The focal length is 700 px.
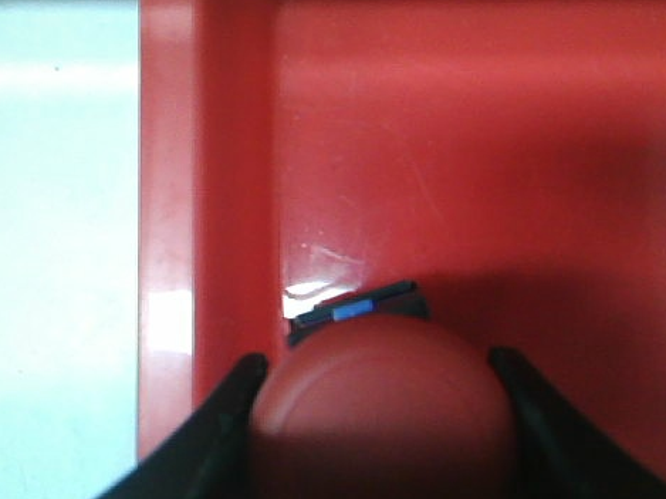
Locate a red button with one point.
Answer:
(381, 445)

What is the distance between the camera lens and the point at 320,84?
174 mm

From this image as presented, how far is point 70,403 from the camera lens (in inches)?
7.16

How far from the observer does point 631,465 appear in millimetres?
79

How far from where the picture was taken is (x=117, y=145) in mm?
181

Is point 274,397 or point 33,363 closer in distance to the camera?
point 274,397

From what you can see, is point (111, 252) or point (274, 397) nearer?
point (274, 397)

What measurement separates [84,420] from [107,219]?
0.050 m

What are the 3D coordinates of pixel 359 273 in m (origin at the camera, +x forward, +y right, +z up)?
(0.174, 0.007, -0.006)

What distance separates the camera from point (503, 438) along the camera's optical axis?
9.4cm

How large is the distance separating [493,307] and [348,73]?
0.226 feet

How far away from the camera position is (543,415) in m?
0.090

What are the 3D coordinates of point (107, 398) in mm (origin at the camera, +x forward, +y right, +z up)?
(181, -56, -37)

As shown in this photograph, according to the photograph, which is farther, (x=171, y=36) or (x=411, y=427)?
(x=171, y=36)

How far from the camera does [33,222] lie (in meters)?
0.182

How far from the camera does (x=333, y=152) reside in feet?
0.571

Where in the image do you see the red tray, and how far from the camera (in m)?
[565, 147], 0.171 m

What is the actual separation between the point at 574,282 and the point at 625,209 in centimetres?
2.2
